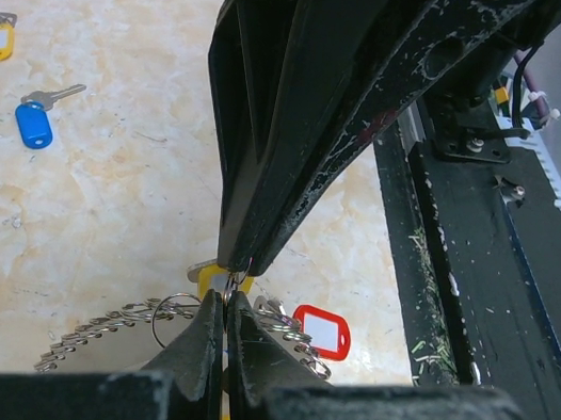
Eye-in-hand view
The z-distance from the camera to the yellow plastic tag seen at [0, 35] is 37 cm.
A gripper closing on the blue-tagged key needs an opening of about 2 cm.
